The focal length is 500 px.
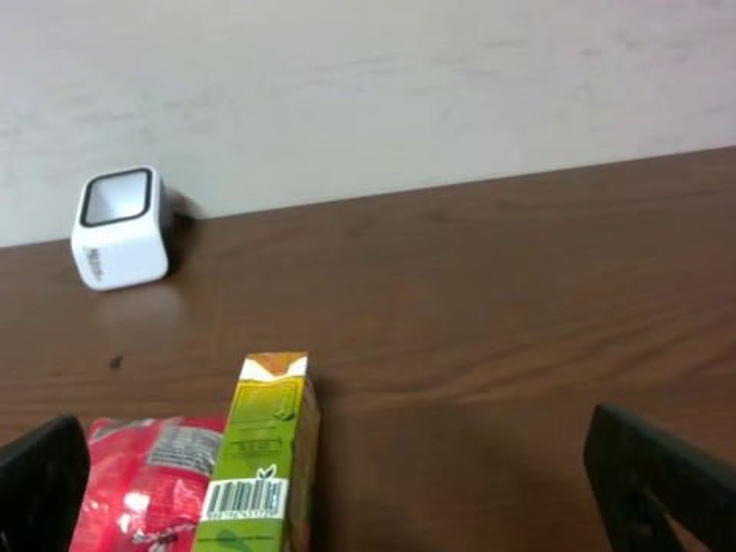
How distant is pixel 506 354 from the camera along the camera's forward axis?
13.98 inches

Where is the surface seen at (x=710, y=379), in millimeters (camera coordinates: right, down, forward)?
(208, 63, 320)

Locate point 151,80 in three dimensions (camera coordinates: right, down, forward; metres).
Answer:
(-0.239, -0.216, 0.527)

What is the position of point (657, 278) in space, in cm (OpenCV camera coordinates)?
(22.8, 0.2, 41.3)

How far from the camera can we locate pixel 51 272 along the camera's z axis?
54.2 centimetres

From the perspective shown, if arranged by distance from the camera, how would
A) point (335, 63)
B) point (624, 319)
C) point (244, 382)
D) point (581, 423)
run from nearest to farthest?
point (244, 382)
point (581, 423)
point (624, 319)
point (335, 63)

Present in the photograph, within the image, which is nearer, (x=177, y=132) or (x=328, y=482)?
(x=328, y=482)

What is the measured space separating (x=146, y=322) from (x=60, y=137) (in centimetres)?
28.5

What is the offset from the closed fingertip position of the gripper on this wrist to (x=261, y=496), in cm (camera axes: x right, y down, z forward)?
(-3.8, 6.1, 11.7)

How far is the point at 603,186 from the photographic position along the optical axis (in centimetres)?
56.5

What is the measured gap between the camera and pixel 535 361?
347mm

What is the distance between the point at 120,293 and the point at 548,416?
0.40 m

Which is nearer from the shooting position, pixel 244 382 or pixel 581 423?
pixel 244 382

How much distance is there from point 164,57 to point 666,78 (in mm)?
549

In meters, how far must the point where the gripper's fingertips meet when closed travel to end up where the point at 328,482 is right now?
0.20

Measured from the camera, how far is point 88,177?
0.58m

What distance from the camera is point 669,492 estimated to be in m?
0.08

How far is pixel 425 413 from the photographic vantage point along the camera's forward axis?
317 mm

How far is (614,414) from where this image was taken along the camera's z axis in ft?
0.30

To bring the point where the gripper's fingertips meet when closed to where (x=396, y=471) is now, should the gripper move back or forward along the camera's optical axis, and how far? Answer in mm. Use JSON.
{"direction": "forward", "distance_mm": 188}

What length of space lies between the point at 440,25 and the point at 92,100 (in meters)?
0.39

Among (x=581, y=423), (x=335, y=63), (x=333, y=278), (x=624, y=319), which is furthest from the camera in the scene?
(x=335, y=63)

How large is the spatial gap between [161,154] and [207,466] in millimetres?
430

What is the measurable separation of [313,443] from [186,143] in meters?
0.42

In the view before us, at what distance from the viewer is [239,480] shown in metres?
0.22

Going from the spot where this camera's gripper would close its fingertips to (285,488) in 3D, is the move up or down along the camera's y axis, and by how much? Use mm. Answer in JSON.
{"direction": "down", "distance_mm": 58}

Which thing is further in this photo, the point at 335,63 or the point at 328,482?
the point at 335,63
